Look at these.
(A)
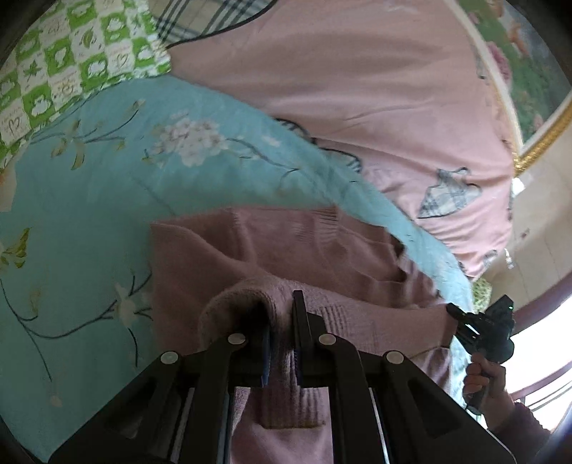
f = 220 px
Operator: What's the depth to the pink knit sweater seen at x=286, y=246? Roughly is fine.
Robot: 204 mm.
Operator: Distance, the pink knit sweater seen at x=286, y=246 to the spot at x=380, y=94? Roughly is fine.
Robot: 236 mm.
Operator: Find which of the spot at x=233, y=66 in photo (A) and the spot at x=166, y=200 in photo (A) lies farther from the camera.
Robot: The spot at x=233, y=66 in photo (A).
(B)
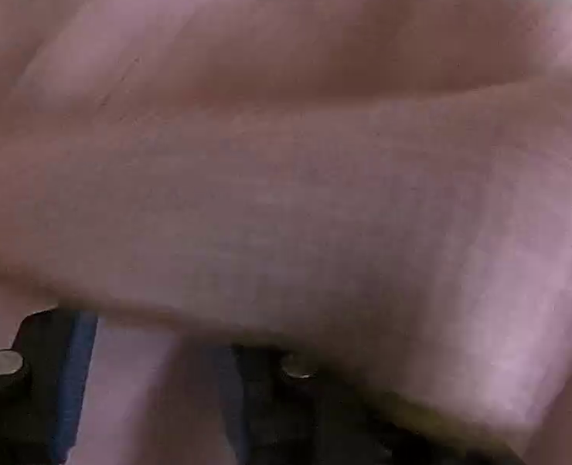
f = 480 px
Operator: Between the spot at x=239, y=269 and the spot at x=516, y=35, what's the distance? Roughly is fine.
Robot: 86 mm.
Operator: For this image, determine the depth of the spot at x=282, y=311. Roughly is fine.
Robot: 86 mm.
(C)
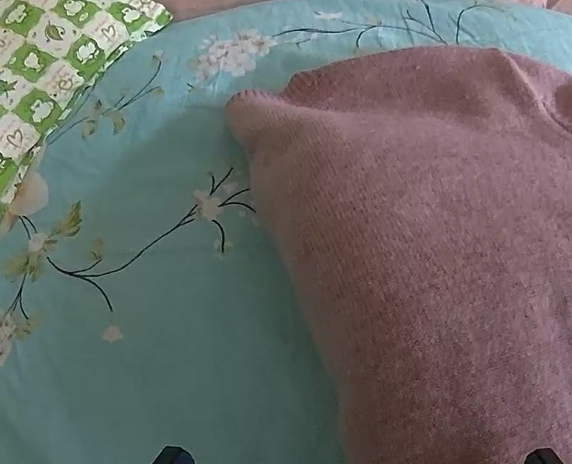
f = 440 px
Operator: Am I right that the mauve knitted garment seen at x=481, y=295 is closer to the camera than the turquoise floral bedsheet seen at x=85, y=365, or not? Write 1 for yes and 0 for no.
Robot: 1
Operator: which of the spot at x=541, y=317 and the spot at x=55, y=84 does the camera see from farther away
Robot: The spot at x=55, y=84.
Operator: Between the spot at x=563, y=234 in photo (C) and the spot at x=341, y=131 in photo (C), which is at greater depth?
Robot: The spot at x=341, y=131 in photo (C).
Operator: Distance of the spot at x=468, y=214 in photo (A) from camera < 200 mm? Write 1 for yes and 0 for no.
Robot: 0
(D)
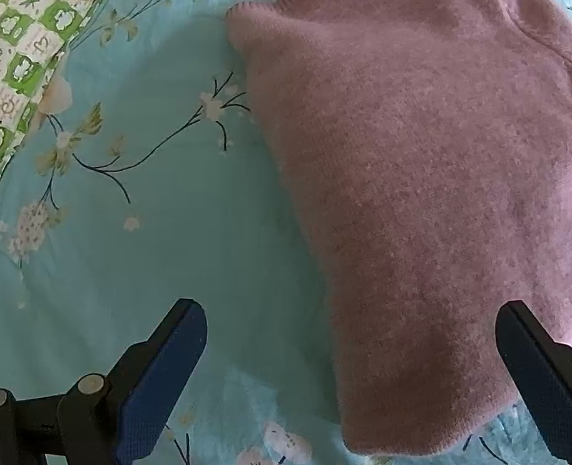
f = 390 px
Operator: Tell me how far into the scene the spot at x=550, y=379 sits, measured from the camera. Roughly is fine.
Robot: 71 mm.
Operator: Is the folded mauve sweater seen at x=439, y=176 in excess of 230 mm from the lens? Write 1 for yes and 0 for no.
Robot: 0
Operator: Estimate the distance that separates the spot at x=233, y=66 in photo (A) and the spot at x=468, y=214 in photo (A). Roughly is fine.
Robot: 623 mm.
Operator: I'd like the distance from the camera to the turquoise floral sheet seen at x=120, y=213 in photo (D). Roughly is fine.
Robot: 256 mm.
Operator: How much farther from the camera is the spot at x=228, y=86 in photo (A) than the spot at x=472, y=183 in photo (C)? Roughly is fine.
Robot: 61 mm.
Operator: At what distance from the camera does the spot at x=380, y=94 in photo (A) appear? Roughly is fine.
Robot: 222 mm.
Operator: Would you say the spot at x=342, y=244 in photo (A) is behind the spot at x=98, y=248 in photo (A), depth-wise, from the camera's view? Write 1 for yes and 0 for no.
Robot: 1
